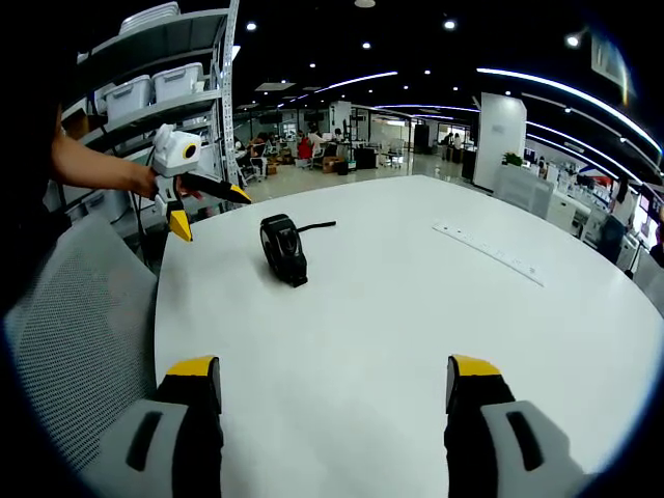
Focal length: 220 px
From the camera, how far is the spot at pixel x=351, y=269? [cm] roughly 33.8cm
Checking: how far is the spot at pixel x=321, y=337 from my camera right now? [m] roughly 0.228m
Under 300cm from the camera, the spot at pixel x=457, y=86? no
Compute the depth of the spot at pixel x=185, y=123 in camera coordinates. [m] roughly 1.502m
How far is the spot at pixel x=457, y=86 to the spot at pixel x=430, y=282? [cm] roughly 627.3cm
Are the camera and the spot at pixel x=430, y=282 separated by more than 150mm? yes
